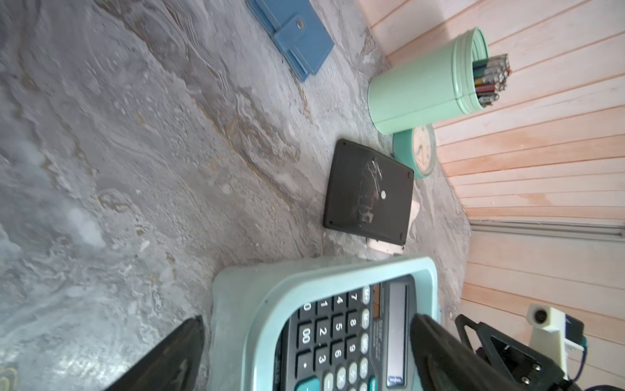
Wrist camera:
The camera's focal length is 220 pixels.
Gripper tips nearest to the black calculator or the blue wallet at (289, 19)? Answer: The black calculator.
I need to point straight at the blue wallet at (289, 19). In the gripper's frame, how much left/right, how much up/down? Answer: 0.8 inches to the left; 5.9 inches up.
